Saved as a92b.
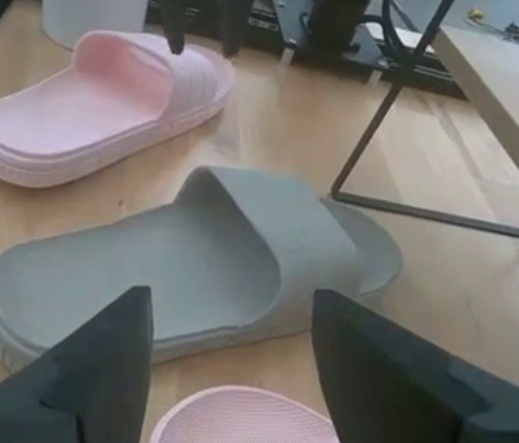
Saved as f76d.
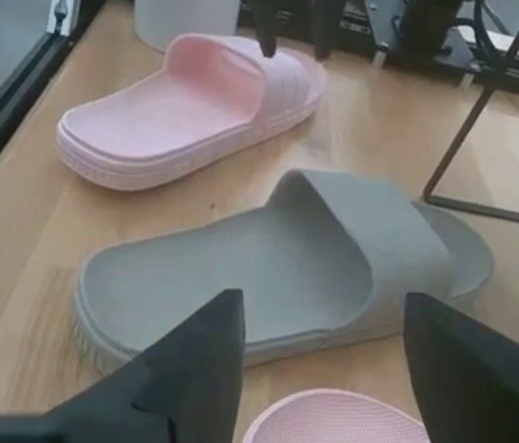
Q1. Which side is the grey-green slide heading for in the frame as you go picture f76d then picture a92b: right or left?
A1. left

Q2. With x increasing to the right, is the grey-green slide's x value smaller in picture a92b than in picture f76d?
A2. yes

